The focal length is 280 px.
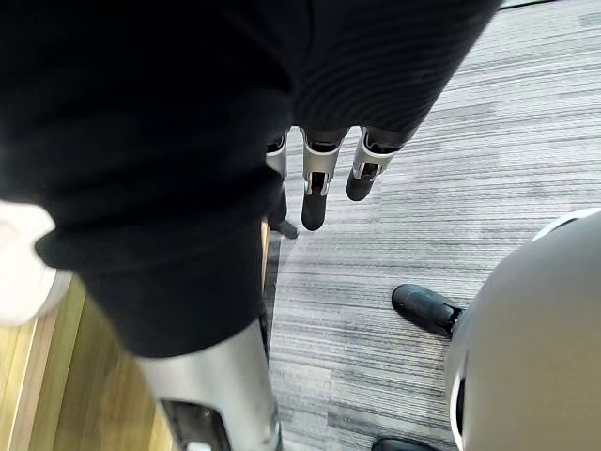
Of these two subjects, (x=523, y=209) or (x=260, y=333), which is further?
(x=523, y=209)

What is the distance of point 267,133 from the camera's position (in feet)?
0.162

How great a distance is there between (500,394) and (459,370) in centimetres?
4.3

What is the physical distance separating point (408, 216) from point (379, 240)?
0.070 metres

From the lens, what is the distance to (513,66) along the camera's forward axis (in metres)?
0.543

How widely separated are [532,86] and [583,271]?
2.057 ft

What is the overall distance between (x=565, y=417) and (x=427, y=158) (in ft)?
1.806

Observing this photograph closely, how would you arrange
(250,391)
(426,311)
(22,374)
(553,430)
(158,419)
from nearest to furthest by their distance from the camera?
(250,391)
(553,430)
(22,374)
(158,419)
(426,311)

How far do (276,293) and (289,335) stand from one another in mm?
91

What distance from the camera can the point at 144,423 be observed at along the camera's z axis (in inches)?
13.56

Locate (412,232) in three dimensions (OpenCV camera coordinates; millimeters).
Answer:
(228, -9, 540)

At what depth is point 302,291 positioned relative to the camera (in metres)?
0.593

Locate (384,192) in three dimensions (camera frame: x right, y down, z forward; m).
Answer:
(0.186, -0.092, 0.577)

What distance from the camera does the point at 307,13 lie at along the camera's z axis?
0.042 m

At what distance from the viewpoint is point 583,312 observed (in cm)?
8.6

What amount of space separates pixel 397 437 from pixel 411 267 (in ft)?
0.949

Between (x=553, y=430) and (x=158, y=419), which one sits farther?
(x=158, y=419)

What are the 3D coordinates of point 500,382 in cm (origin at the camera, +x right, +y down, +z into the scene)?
(8.5, 6.0, 11.6)

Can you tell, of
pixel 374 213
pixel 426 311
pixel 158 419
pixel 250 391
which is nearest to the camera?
pixel 250 391

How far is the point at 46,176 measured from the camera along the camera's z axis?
0.130 ft

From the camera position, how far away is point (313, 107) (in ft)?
0.238

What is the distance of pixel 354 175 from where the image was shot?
0.156m

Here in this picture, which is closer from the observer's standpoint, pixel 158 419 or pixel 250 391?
pixel 250 391
